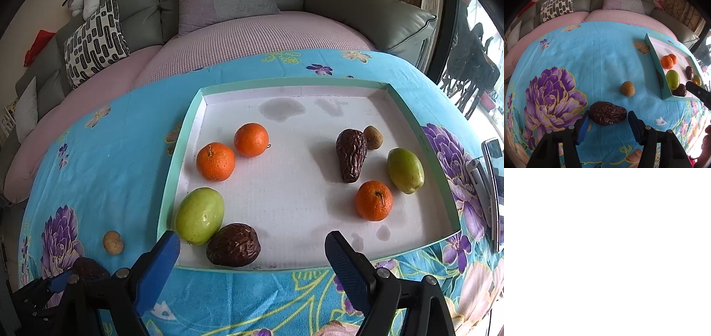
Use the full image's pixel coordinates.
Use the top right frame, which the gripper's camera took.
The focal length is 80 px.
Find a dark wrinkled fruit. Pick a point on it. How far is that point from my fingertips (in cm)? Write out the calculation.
Where the fingertips would meet: at (608, 111), depth ≈ 13.1 cm
Dark wrinkled fruit: at (606, 115), depth ≈ 10.2 cm
Ahead = object depth - fingertip depth = 10.2 - 13.1 = -2.9 cm
Right of the fingertips ≈ -0.3 cm
Down from the fingertips ≈ -0.3 cm
Distance = sqrt(ahead^2 + right^2 + down^2) = sqrt((-2.9)^2 + (-0.3)^2 + (-0.3)^2) = 2.9 cm
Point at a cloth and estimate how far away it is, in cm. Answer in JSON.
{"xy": [581, 58], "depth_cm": 16.8}
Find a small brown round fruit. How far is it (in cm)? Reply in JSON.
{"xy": [627, 88], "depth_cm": 12.6}
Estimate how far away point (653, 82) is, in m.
0.156
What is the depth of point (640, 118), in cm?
12.5
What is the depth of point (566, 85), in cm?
13.8
